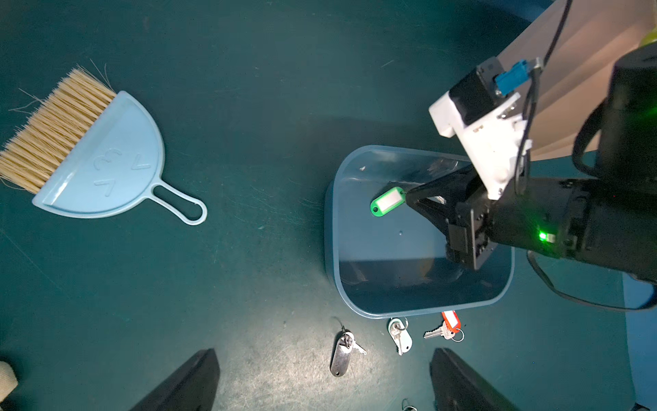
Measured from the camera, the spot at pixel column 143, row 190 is 22.3 cm away.
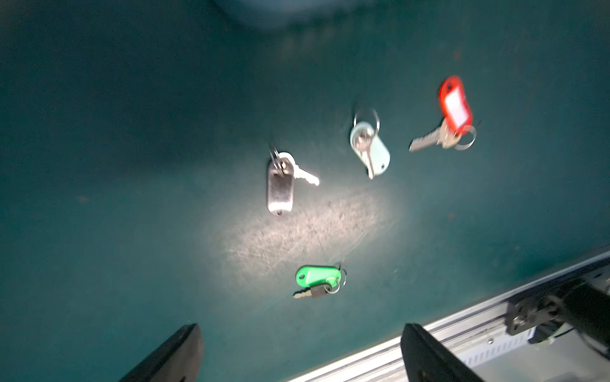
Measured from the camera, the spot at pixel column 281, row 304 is 22.9 cm away.
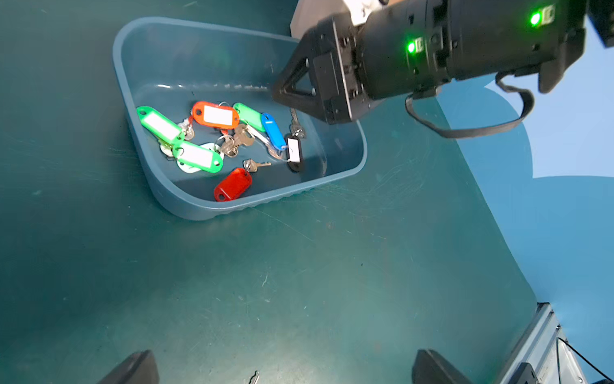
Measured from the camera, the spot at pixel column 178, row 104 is 26.7 cm away.
